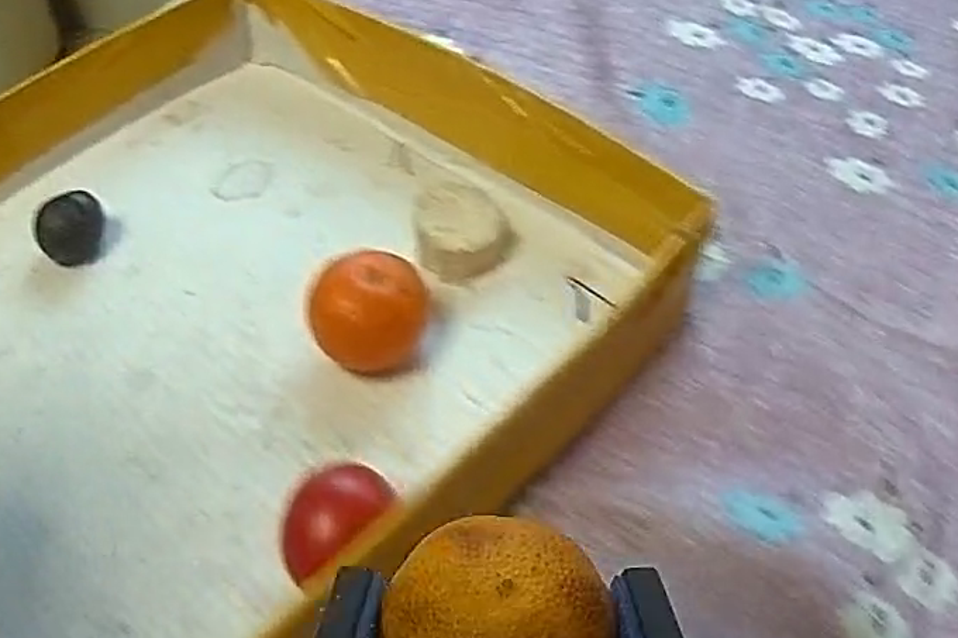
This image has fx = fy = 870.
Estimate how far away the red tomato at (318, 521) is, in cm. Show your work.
Physical span ≈ 3.0 cm
Edge pixels: (281, 558), (372, 469)
Span in the image = sqrt((372 - 281)^2 + (558 - 469)^2) = 127 px
Depth = focal length * physical span / span in the image = 870 * 3.0 / 127 = 20.6 cm
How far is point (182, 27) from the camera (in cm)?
32.1
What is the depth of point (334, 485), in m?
0.198
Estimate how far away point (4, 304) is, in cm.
26.7
